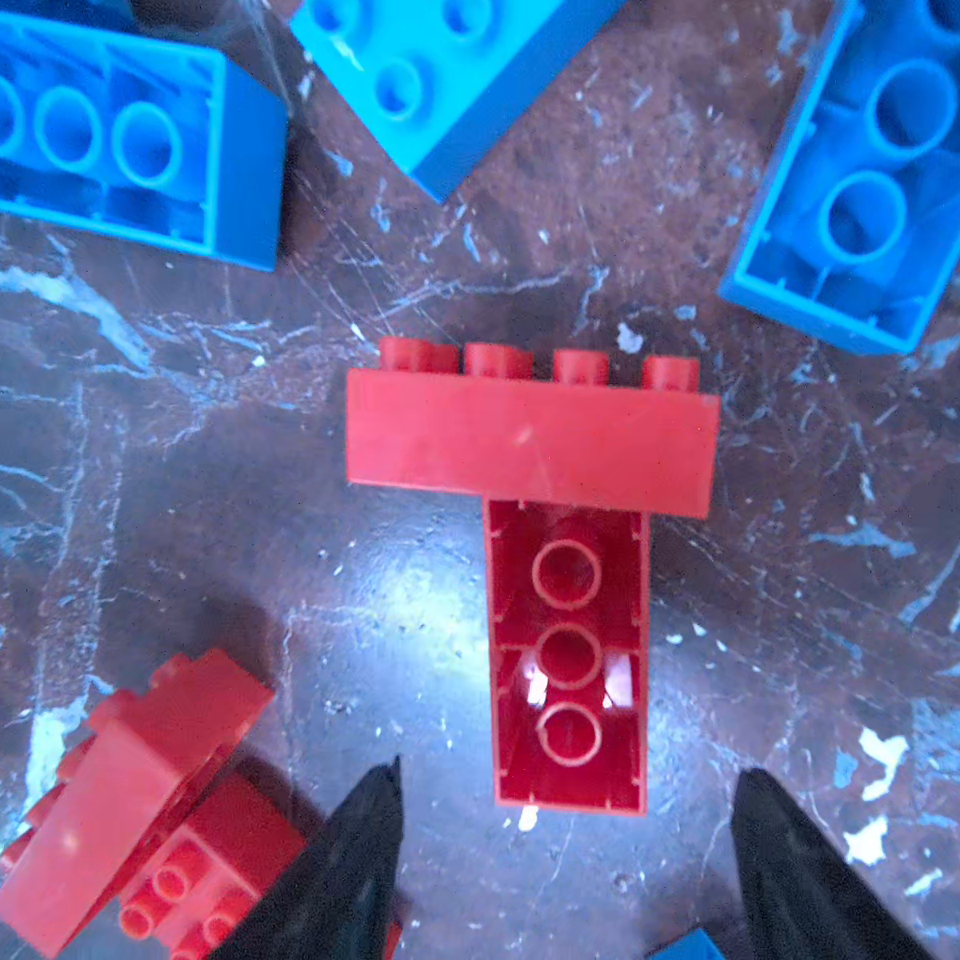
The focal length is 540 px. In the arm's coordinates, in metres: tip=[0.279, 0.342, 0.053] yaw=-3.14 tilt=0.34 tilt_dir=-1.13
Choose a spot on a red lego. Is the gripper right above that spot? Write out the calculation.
Red lego: at (577, 454)
Where the gripper would land: (567, 724)
Gap right in the image ≈ 0.003 m
Gap up in the image ≈ 0.054 m
Image right, in the arm's axes = (cos(yaw), sin(yaw)) = (cos(-3.14), sin(-3.14)) = (-1.000, -0.002)
Image up, in the arm's axes = (-sin(yaw), cos(yaw)) = (0.002, -1.000)
Move = gap right · image right + gap up · image up = 0.003 · (-1.000, -0.002) + 0.054 · (0.002, -1.000) = (-0.003, -0.054) m
Target = tip + move = (0.279, 0.342) + (-0.003, -0.054) = (0.276, 0.288) m
Distance to move = √((-0.003)² + (-0.054)²) = 0.054 m
Lined up (within 0.02 m)? 0.054 ≥ 0.02, so no
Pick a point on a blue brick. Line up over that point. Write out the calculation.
Blue brick: at (924, 85)
Where the gripper would land: (567, 724)
Gap right in the image ≈ 0.057 m
Gap up in the image ≈ 0.110 m
Image right, in the arm's axes = (cos(yaw), sin(yaw)) = (cos(-3.14), sin(-3.14)) = (-1.000, -0.002)
Image up, in the arm's axes = (-sin(yaw), cos(yaw)) = (0.002, -1.000)
Move = gap right · image right + gap up · image up = 0.057 · (-1.000, -0.002) + 0.110 · (0.002, -1.000) = (-0.057, -0.110) m
Target = tip + move = (0.279, 0.342) + (-0.057, -0.110) = (0.222, 0.232) m
Distance to move = √((-0.057)² + (-0.110)²) = 0.124 m
Lined up before the move (within 0.02 m)? 0.124 ≥ 0.02, so no
